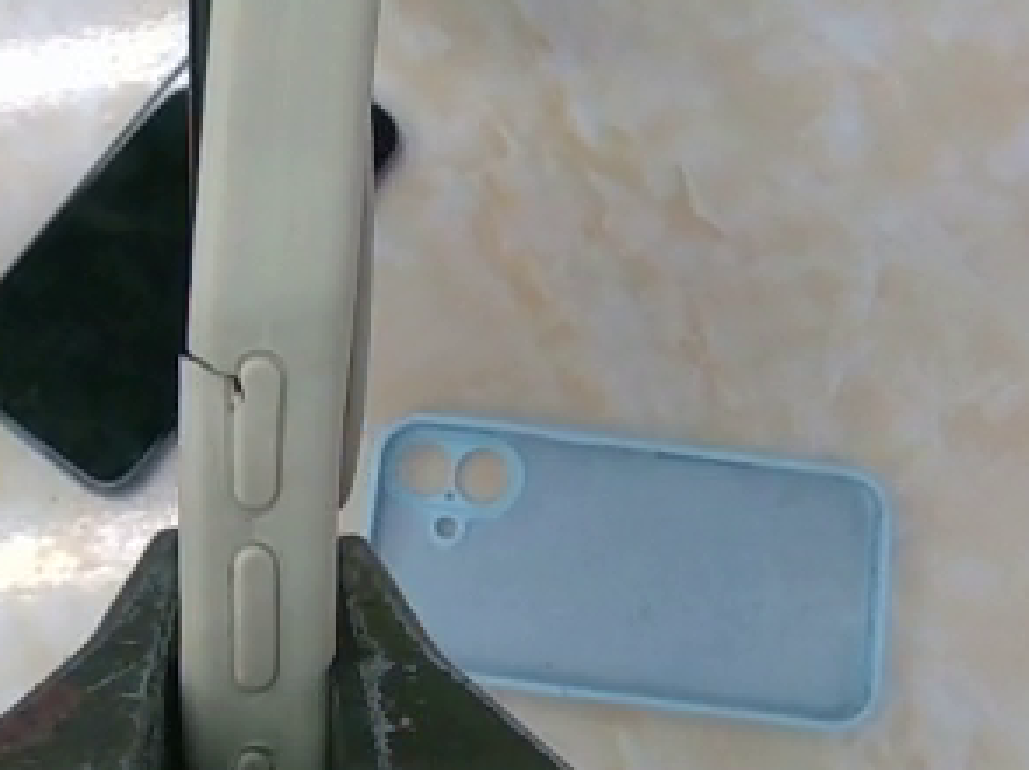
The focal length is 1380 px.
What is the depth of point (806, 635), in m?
0.398
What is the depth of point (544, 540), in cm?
40.3
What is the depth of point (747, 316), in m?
0.417
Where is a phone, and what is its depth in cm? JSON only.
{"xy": [75, 341], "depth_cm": 40.9}
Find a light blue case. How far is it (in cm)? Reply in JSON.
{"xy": [579, 565], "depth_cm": 40.1}
